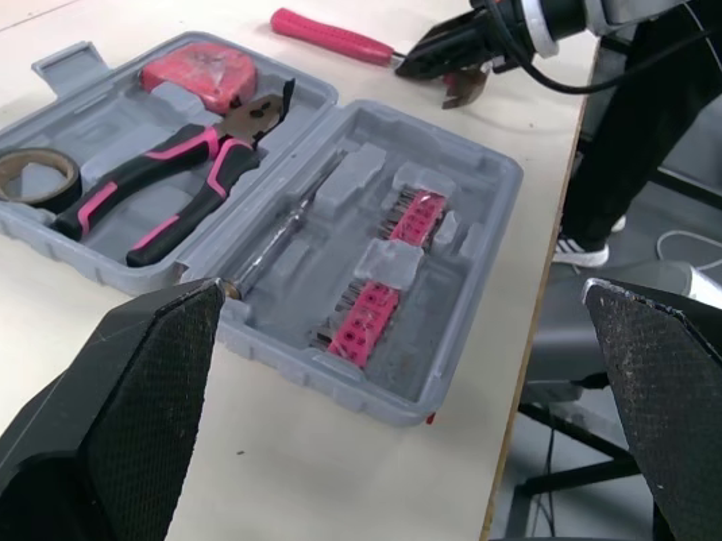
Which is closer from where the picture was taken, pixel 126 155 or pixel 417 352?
pixel 417 352

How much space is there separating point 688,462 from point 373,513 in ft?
0.474

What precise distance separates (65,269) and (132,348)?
7.62 inches

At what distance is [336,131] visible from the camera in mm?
317

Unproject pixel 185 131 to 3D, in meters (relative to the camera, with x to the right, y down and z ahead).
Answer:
(-0.097, -0.078, 0.292)

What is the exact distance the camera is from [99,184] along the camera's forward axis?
25.5cm

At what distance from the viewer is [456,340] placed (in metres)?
0.234

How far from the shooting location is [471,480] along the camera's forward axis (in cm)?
21.3

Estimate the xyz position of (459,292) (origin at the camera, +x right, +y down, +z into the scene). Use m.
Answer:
(0.049, 0.010, 0.264)

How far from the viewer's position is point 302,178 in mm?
288

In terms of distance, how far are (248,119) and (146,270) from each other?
128mm

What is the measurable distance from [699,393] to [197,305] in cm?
7.4

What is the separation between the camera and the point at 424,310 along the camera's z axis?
25.4 cm

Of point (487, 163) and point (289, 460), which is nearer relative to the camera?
point (289, 460)

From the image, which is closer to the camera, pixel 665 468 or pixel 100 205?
pixel 665 468

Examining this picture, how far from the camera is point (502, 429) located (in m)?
0.231

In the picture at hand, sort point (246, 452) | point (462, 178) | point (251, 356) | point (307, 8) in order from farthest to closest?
point (307, 8), point (462, 178), point (251, 356), point (246, 452)

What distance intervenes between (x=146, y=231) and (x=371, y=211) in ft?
0.384

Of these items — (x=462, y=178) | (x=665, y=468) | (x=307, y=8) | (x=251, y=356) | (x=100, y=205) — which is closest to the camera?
(x=665, y=468)

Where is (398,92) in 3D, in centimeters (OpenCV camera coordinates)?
(2.9, -13.6, 39.9)

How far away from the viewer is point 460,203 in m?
0.308

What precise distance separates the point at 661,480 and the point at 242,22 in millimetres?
436

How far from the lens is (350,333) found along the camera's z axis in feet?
0.744
